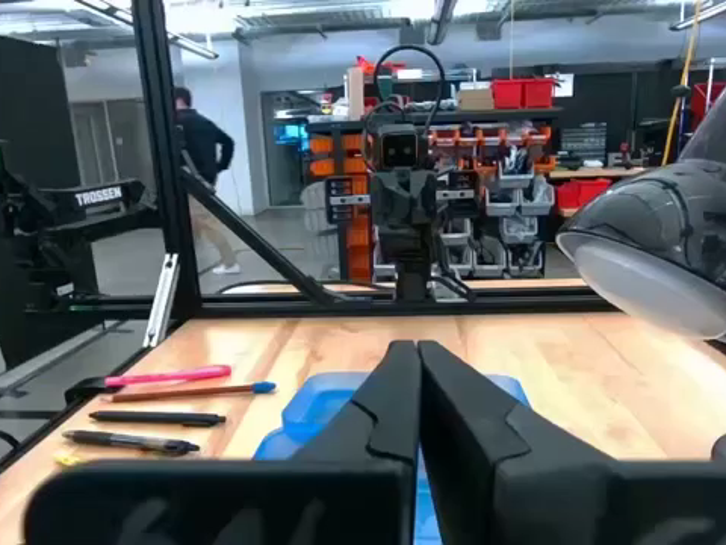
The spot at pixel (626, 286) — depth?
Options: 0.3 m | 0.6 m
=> 0.3 m
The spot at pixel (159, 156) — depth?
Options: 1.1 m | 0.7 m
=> 0.7 m
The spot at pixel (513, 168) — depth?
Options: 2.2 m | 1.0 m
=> 2.2 m
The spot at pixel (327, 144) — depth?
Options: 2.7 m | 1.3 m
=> 2.7 m
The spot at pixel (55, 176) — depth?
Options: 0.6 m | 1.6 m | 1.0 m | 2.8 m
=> 2.8 m
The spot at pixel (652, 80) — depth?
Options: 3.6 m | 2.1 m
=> 3.6 m
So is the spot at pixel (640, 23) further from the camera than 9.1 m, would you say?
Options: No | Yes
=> No
